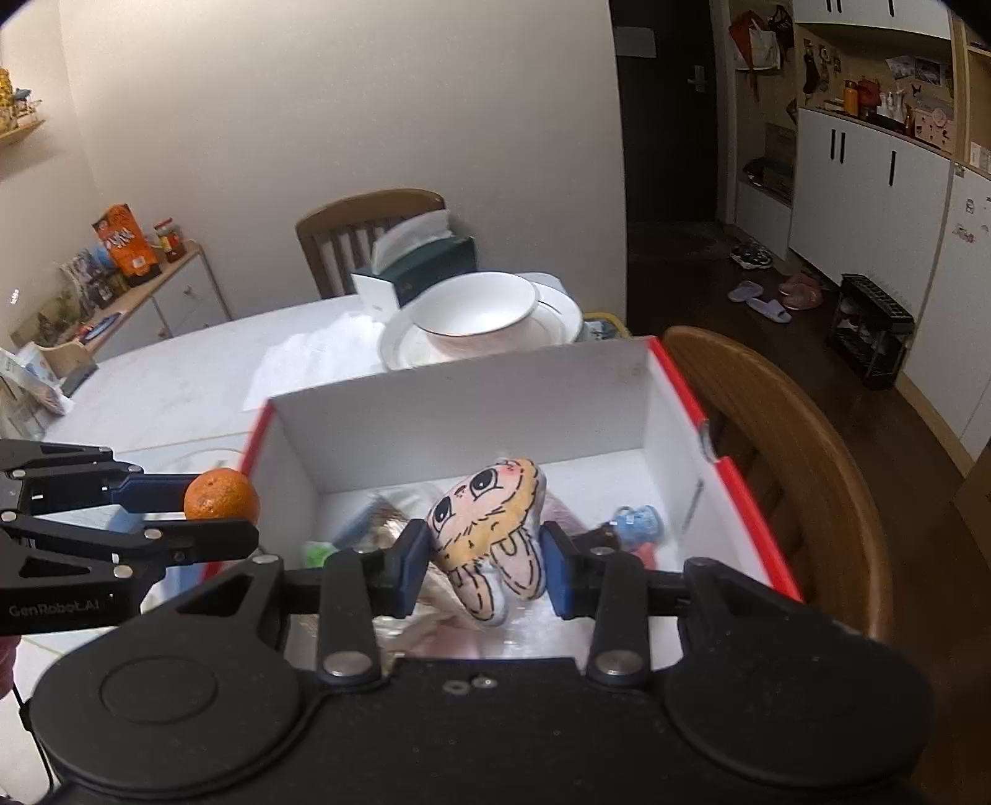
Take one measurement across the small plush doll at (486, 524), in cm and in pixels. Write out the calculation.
True span ≈ 4.9 cm
Edges: (486, 467), (486, 624)
Apparent span = 624 − 467 = 157 px
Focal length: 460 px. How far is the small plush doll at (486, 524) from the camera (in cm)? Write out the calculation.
Depth = focal length × true span / apparent span = 460 × 4.9 / 157 = 14.4 cm
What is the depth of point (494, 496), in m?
0.139
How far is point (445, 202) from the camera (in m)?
1.174
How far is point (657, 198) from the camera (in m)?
2.535
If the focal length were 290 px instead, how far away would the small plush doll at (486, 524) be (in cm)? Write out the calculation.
Depth = focal length × true span / apparent span = 290 × 4.9 / 157 = 9.1 cm
